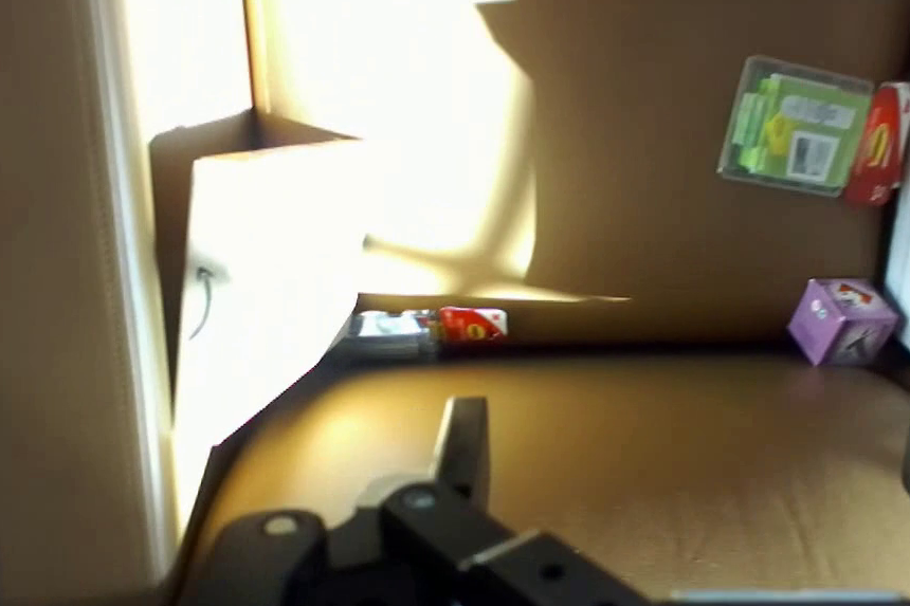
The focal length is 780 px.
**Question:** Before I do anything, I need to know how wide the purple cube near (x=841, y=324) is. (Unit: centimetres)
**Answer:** 9.5

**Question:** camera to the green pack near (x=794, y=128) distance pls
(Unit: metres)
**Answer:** 0.661

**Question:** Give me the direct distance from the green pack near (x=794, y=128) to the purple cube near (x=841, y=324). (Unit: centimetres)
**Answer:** 17.9

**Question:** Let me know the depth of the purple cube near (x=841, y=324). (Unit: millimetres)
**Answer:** 703

